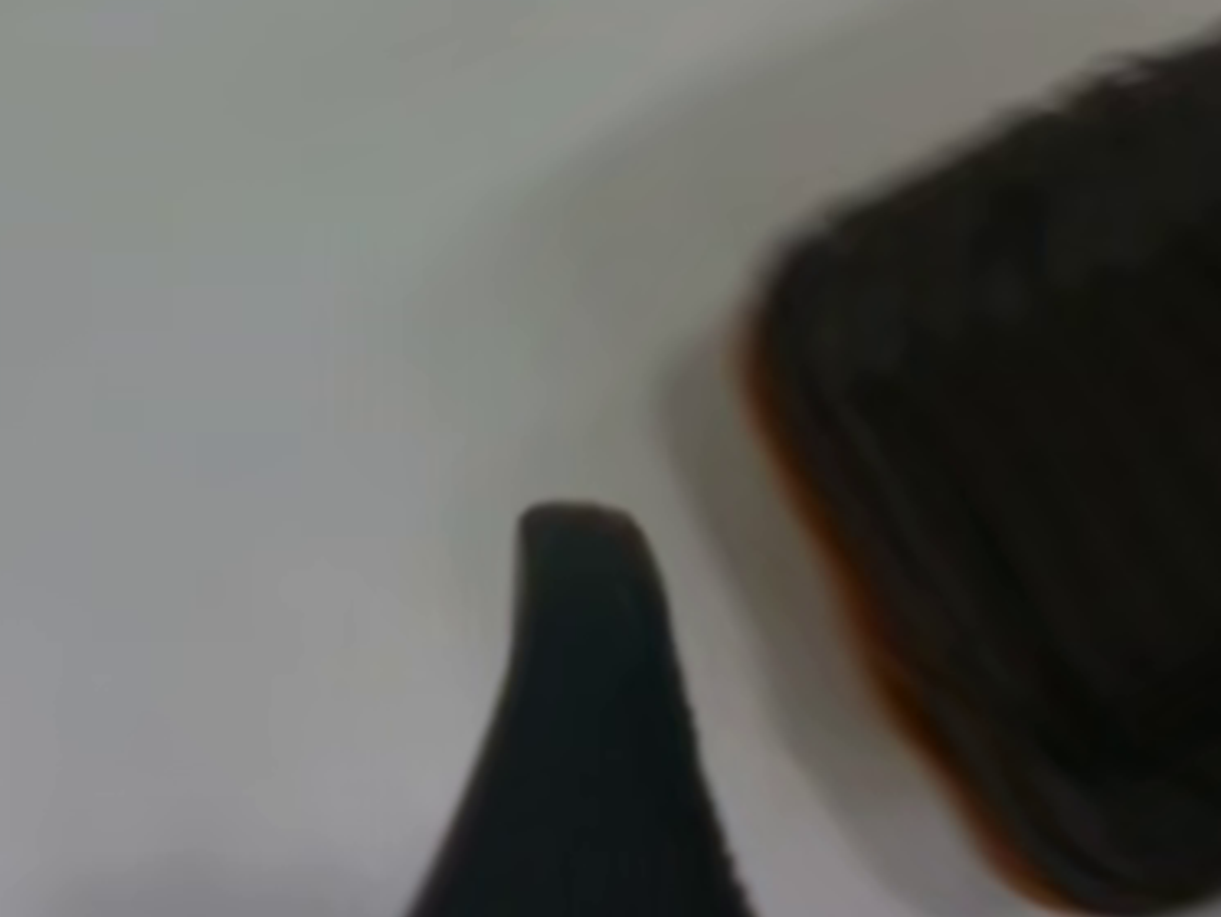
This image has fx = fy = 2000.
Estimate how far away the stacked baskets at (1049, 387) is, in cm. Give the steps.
Real size ≈ 21.3 cm
Edge pixels: (1049, 103), (1049, 885)
Size in pixels = 885 − 103 = 782 px
Depth = focal length × real size / size in pixels = 2000 × 21.3 / 782 = 54.5 cm
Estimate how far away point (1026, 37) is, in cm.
69.8
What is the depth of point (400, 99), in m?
0.698
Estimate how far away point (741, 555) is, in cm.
64.2
